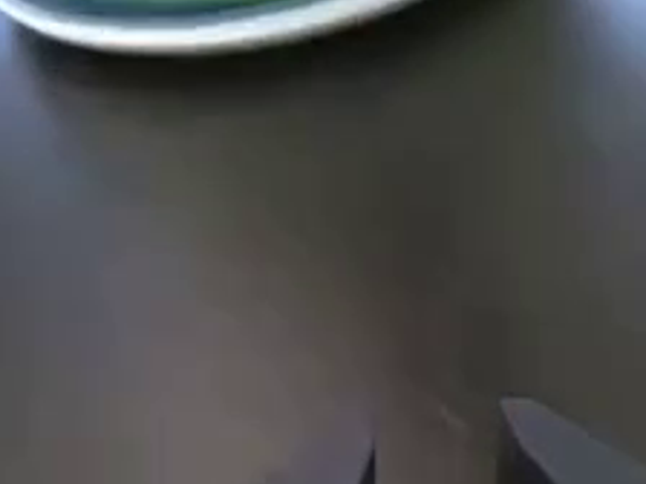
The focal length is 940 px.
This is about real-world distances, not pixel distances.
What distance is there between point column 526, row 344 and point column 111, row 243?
13.6 centimetres

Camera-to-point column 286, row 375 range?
24.6 centimetres

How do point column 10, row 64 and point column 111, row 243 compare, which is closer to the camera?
point column 111, row 243

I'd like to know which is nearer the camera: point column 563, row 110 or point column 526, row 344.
point column 526, row 344

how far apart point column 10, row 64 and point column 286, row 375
21.5 centimetres

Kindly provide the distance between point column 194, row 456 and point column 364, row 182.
10.5 centimetres

